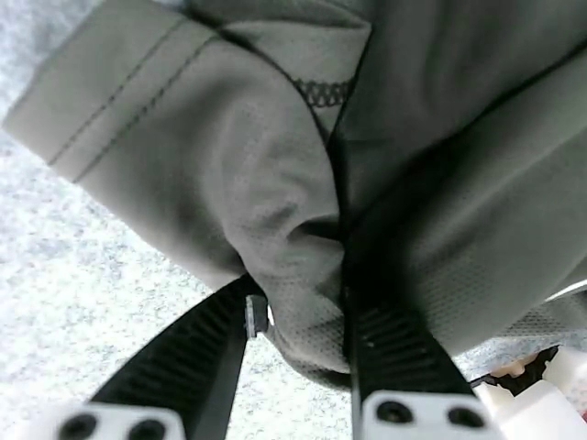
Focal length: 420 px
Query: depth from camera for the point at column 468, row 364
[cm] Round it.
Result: Roughly 22 centimetres.
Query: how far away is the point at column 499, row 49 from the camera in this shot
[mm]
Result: It's 118 millimetres away.
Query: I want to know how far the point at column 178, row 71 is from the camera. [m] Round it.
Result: I'd estimate 0.09 metres.
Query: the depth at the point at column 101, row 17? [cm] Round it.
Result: I'd estimate 9 centimetres.
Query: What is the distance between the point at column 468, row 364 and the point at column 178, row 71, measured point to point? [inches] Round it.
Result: Just about 8 inches.
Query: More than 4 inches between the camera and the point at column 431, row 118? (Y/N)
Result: Y
